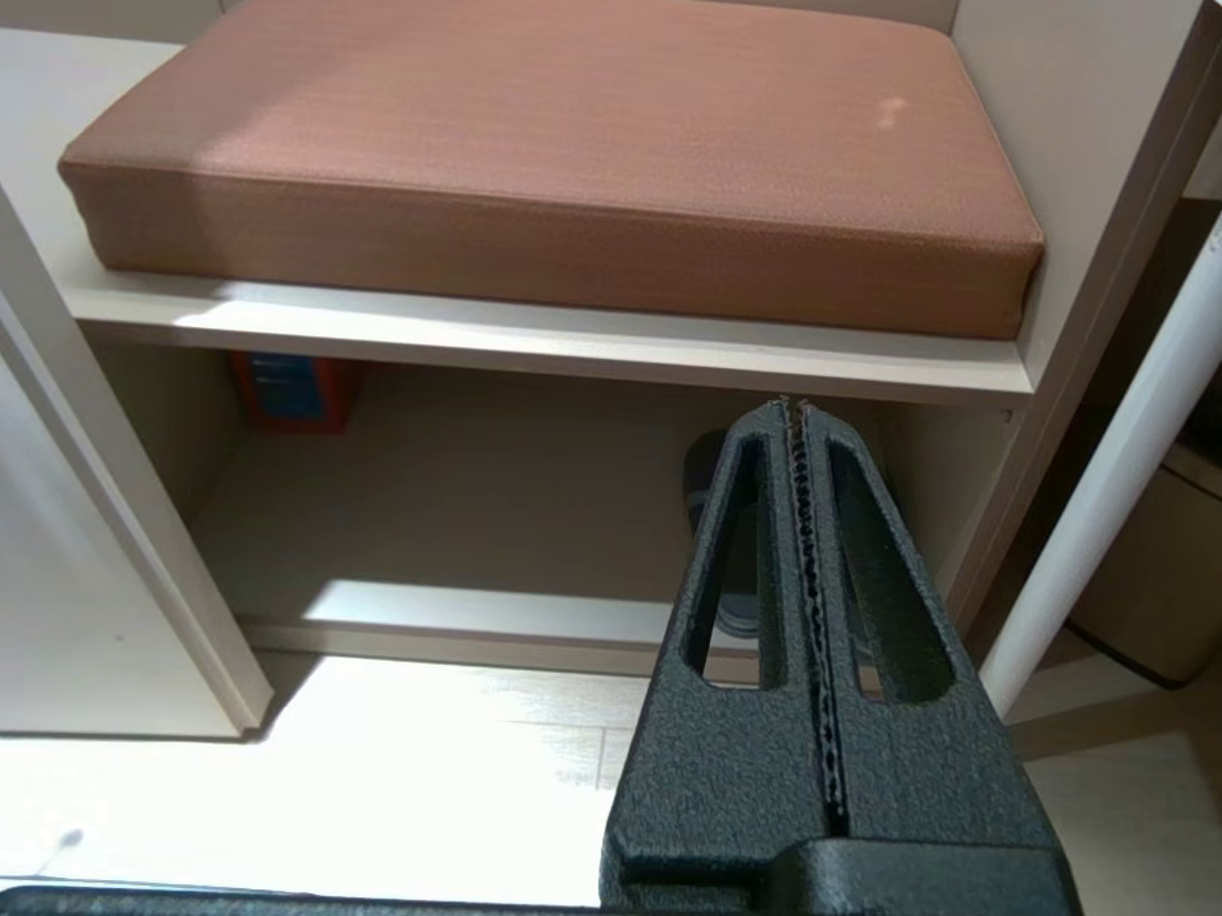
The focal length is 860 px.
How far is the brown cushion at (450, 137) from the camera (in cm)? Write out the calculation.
True size ≈ 65.0 cm
Opposite edges: (108, 111), (1016, 182)
Size in pixels = √((1016 - 108)² + (182 - 111)²) = 911 px
Depth = focal length × true size / size in pixels = 860 × 65.0 / 911 = 61.4 cm
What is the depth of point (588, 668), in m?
0.886
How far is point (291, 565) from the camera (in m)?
0.884
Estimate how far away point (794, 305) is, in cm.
62.5
